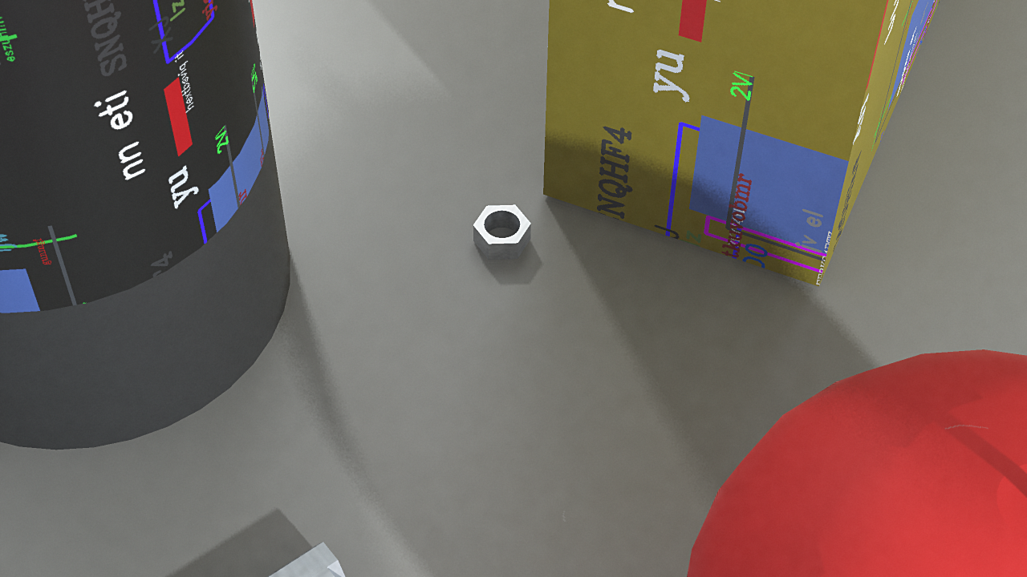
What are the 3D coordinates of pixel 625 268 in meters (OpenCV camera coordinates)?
(0.022, -0.004, 0.329)

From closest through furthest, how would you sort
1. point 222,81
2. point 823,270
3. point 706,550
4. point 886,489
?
point 886,489 → point 706,550 → point 222,81 → point 823,270

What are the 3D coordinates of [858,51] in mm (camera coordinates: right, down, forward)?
(56, -39, 279)

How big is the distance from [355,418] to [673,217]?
0.073m

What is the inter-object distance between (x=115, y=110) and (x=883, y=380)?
11.5cm

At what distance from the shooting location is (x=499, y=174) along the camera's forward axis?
344 mm

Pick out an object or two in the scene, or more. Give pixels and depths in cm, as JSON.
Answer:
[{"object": "nut", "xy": [501, 219], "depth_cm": 33.4}]

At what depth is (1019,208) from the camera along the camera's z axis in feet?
1.114

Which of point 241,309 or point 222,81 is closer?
point 222,81

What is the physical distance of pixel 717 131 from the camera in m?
0.306

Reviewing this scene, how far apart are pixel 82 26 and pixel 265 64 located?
0.131 metres

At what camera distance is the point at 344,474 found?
0.985 feet

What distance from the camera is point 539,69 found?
36.3cm

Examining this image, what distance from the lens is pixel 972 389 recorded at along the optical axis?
0.224 metres

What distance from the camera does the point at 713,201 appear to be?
12.62 inches

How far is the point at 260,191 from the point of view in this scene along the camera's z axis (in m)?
0.293

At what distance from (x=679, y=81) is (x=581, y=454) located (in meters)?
0.068

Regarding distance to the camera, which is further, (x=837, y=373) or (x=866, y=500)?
(x=837, y=373)
